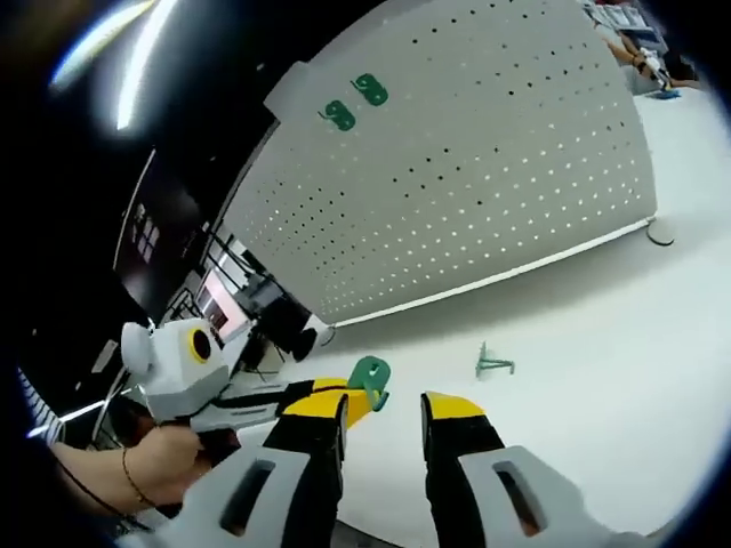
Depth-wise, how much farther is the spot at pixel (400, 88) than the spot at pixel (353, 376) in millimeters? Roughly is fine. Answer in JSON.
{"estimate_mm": 50}

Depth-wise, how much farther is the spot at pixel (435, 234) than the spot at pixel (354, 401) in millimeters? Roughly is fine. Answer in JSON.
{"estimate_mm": 188}

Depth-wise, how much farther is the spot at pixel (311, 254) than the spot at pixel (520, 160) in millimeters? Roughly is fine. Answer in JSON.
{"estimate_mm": 212}

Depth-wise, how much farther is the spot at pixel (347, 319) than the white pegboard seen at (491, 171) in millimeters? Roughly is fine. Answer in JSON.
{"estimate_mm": 297}

